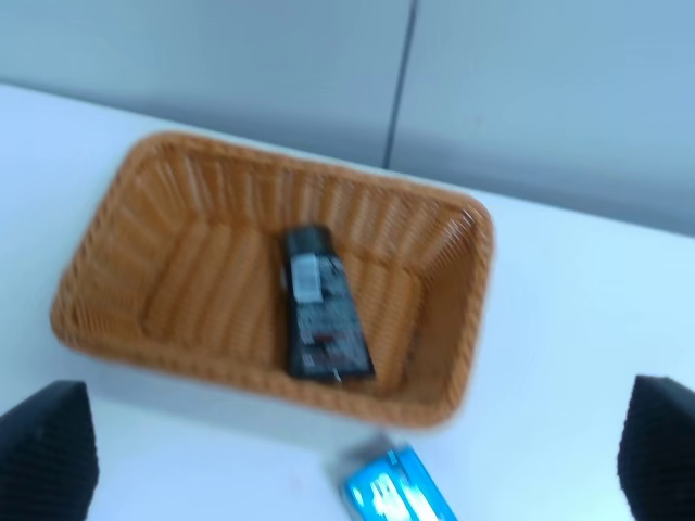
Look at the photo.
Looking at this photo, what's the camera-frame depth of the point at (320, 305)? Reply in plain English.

The depth is 50.3 centimeters.

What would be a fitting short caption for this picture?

Dark item in a brown basket

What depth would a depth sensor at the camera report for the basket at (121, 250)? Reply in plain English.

That's 51.4 centimeters.

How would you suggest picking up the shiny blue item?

Grip it gently across its narrower sides and lift it straight up, so it isn't squashed.

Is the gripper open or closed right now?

The gripper is open, with its two dark fingers wide apart.

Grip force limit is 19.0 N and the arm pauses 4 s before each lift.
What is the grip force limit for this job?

The grip force limit is 19.0 N.

